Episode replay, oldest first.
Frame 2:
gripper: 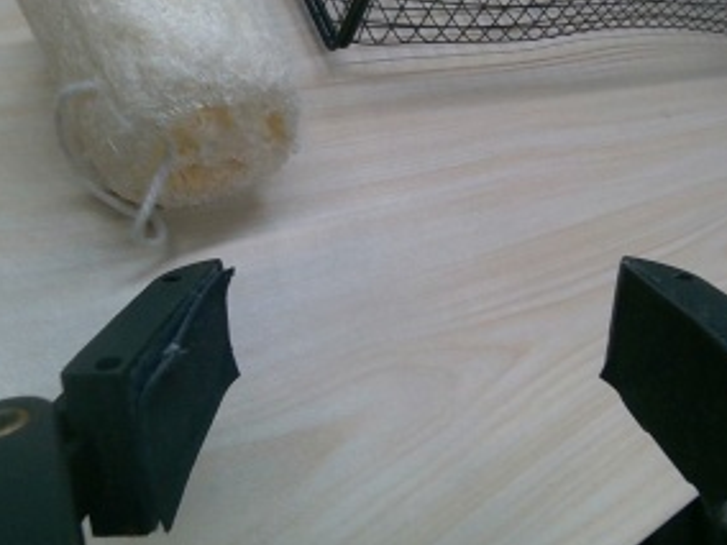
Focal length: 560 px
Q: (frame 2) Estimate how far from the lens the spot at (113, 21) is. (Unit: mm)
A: 124
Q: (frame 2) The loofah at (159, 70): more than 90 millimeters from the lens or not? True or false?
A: True.
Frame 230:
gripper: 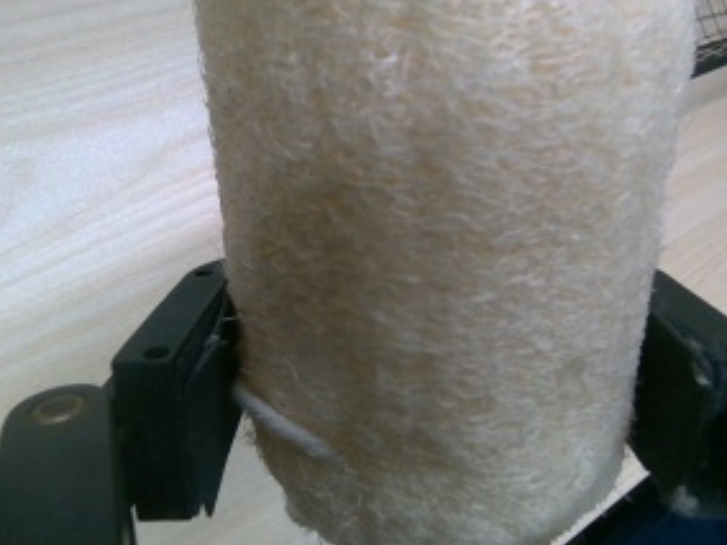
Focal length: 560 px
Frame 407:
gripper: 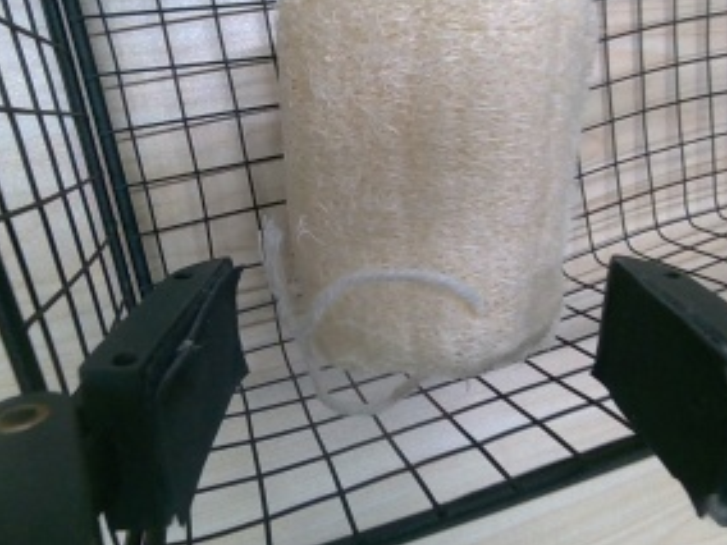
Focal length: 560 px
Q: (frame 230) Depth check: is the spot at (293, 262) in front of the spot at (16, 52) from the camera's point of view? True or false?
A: True.
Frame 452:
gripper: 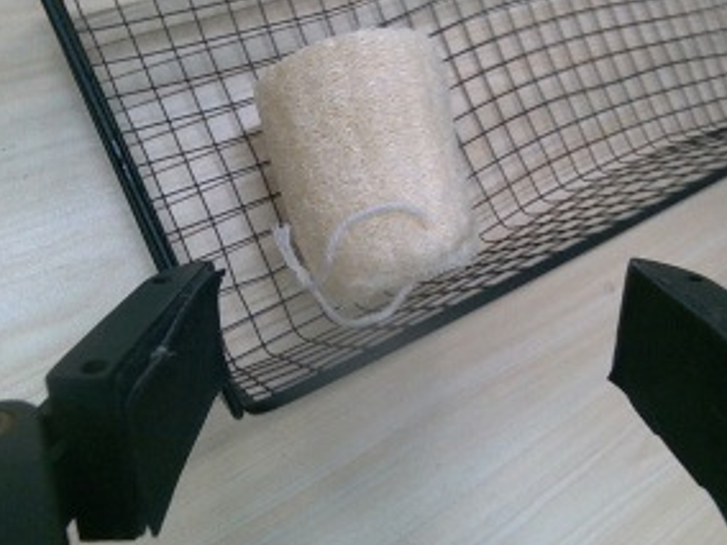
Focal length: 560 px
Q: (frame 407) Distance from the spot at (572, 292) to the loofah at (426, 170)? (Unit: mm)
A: 122
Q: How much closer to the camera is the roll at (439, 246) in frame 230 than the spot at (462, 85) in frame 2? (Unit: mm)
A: 189
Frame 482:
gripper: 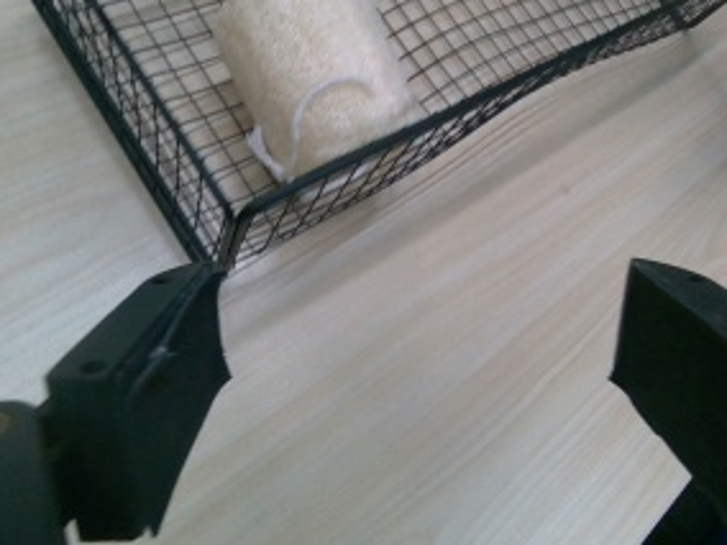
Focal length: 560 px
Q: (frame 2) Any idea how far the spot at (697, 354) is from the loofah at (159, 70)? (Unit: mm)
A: 116
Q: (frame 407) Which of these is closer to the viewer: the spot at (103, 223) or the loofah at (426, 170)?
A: loofah at (426, 170)
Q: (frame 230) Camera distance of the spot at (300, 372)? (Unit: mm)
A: 67
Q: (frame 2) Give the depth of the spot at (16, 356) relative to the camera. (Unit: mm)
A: 140
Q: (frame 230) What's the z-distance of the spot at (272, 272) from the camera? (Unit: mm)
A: 64
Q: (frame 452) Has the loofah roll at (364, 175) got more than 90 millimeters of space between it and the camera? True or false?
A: True.
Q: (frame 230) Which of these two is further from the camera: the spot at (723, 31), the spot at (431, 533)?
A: spot at (723, 31)
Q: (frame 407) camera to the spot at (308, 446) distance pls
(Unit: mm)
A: 171
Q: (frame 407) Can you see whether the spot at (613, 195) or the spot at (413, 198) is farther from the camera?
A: spot at (613, 195)
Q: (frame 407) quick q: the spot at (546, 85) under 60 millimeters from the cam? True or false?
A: False.
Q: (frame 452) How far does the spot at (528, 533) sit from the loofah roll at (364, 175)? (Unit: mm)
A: 180
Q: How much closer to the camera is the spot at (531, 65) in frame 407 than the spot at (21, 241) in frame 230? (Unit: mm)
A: 108
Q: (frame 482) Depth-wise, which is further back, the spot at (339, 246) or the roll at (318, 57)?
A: spot at (339, 246)
